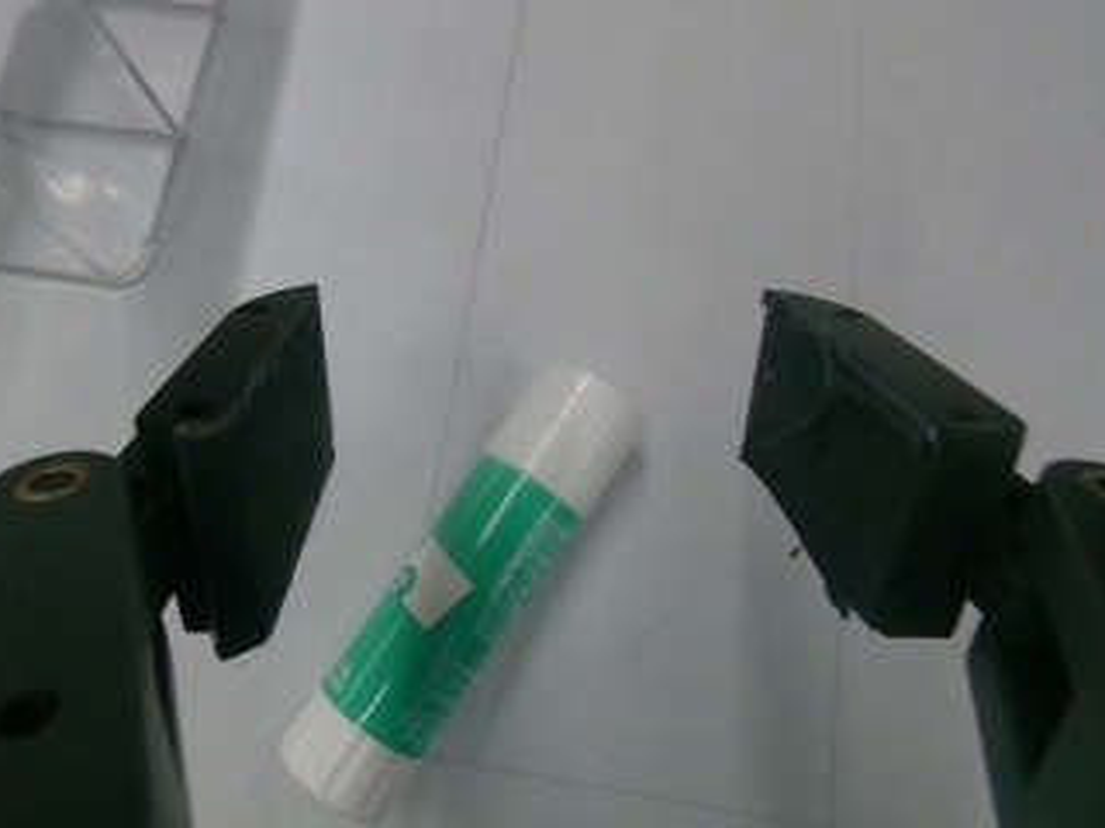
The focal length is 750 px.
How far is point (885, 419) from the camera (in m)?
0.082
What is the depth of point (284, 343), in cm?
9.5
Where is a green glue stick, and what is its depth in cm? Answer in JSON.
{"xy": [381, 705], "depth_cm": 14.0}
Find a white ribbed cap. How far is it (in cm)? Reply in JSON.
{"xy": [568, 432], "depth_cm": 15.1}
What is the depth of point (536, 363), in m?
0.180
